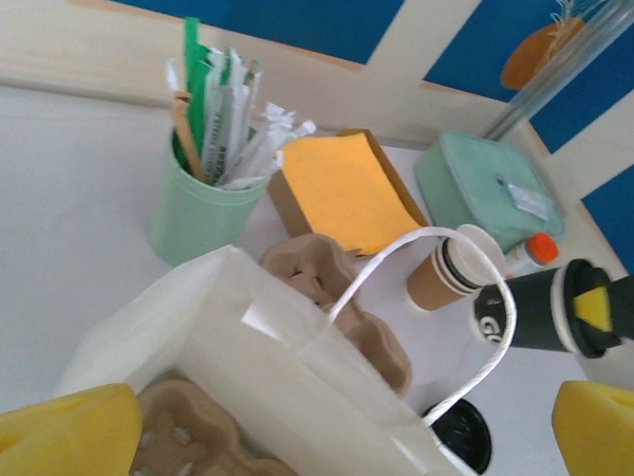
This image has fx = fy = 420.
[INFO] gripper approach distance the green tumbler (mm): 312
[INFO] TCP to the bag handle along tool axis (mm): 140
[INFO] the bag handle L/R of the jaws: right
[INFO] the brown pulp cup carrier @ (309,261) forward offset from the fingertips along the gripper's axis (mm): 382
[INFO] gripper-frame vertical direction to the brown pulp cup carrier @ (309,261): down
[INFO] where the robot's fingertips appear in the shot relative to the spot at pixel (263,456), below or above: above
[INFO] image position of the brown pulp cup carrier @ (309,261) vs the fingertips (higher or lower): higher
